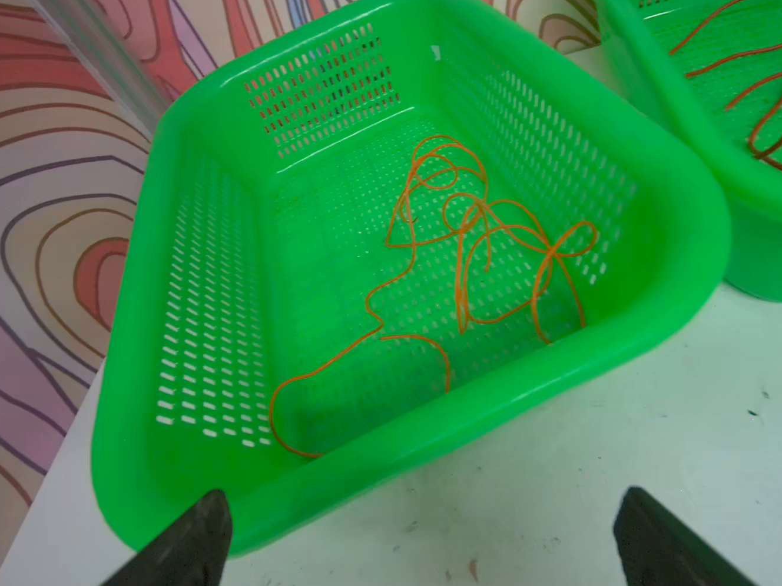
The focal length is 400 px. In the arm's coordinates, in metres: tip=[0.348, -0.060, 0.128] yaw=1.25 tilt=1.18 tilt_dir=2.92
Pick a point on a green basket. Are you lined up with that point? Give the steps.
Green basket: at (284, 144)
Spot straight below the gripper: (479, 575)
Offset right in the picture ≈ -0.154 m
Offset up in the picture ≈ 0.330 m
Picture right, in the arm's axes = (cos(yaw), sin(yaw)) = (cos(1.25), sin(1.25)) = (0.315, 0.949)
Picture up, in the arm's axes = (-sin(yaw), cos(yaw)) = (-0.949, 0.315)
Move = offset right · picture right + offset up · picture up = -0.154 · (0.315, 0.949) + 0.330 · (-0.949, 0.315) = (-0.362, -0.042) m
New position = tip + move = (0.348, -0.060) + (-0.362, -0.042) = (-0.014, -0.102) m
Length of the move = √((-0.362)² + (-0.042)²) = 0.364 m
Lined up (within 0.02 m)? 0.364 ≥ 0.02, so no
